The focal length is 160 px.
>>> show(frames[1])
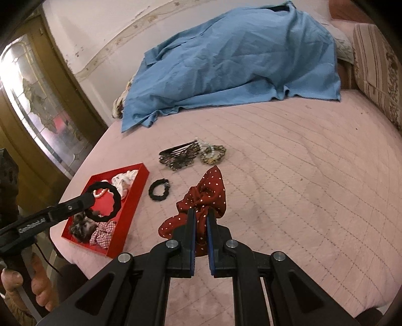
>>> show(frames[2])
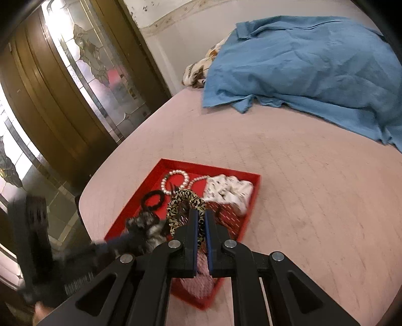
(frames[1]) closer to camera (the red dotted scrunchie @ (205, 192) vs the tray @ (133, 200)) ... red dotted scrunchie
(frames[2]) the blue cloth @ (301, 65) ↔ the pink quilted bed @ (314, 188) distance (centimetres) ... 38.0
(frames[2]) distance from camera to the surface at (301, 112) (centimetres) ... 38.0
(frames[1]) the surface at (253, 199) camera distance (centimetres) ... 23.9
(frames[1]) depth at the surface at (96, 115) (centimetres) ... 104.8
